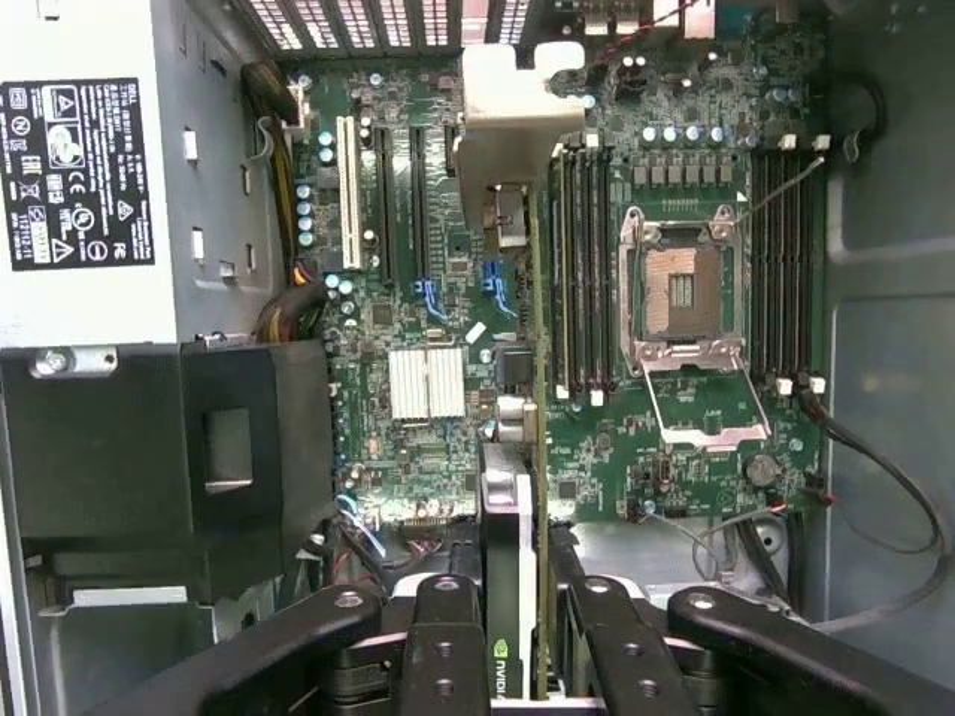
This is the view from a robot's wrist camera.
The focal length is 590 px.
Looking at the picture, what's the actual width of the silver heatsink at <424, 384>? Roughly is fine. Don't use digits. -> Four centimetres
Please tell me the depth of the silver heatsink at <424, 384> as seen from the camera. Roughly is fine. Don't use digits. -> Thirty-five centimetres
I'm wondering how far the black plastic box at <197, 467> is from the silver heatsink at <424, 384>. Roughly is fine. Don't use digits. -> Sixteen centimetres
